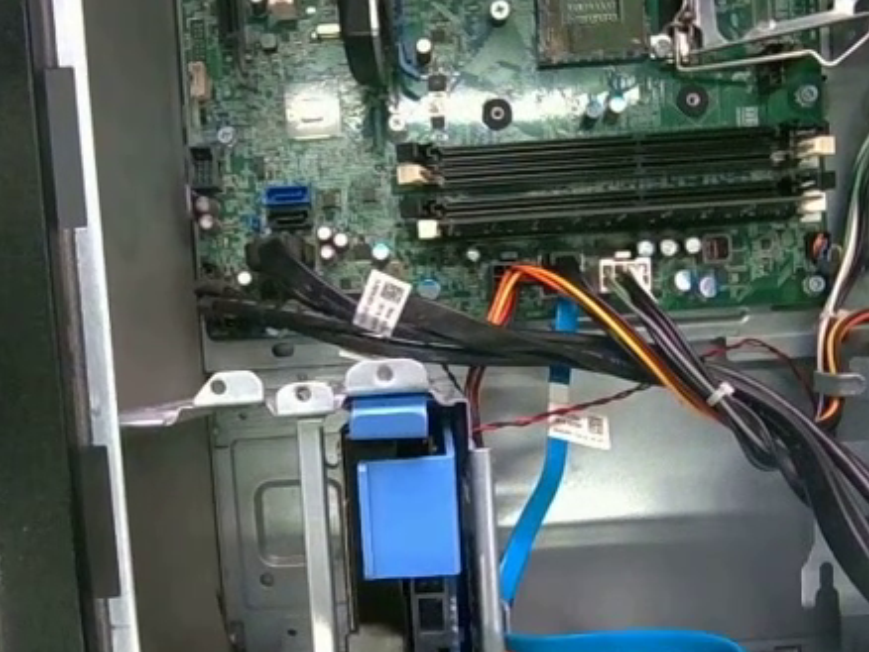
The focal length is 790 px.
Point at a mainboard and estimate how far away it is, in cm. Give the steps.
Location: (441, 100)
Edges: (187, 114), (822, 114)
Apparent size = 822 - 187 = 635 px
Physical size ~ 24.5 cm
Depth = focal length * physical size / apparent size = 790 * 24.5 / 635 = 30.5 cm
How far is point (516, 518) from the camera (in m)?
0.330
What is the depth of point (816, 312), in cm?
31.1
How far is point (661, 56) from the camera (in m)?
0.299
